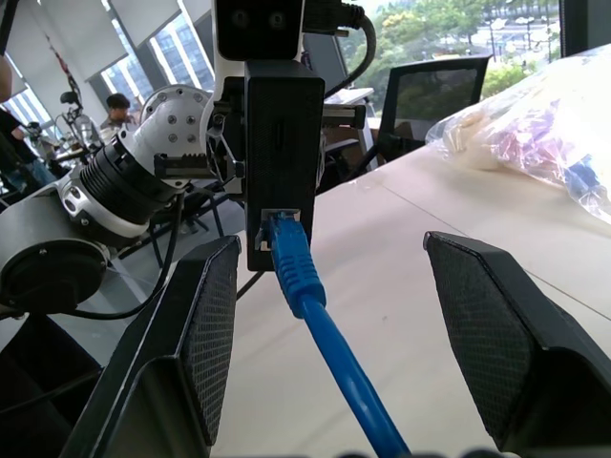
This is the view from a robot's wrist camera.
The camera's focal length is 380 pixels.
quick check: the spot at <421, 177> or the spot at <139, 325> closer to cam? The spot at <139, 325>
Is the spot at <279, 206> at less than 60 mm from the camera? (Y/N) N
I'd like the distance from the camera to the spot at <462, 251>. Roughly 83 mm
